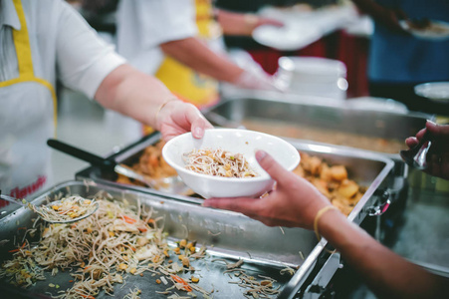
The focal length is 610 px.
What would a ruler say the stainless steel chafing tray at (x=333, y=153) is, lengthwise? Around 57.3 centimetres long.
Let me know the depth of the serving spoon at (x=122, y=168). Roughly 105.6 centimetres from the viewpoint.
